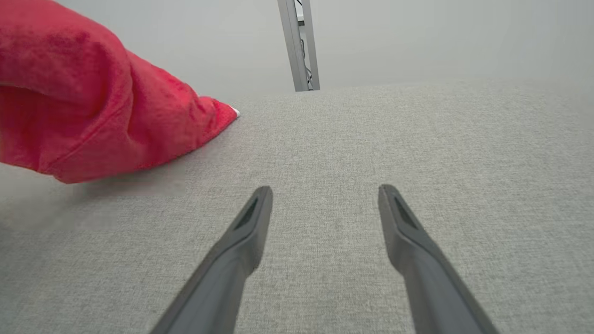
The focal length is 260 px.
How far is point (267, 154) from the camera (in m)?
0.25
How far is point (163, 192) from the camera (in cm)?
22.3
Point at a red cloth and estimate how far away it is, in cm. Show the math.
Position in the image: (99, 117)
Edge pixels: (64, 182), (113, 34)
Size in pixels = √((113 - 64)² + (182 - 34)²) = 156 px
True size ≈ 11.9 cm
Depth = focal length · true size / size in pixels = 260 · 11.9 / 156 = 19.8 cm
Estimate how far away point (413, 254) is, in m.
0.08
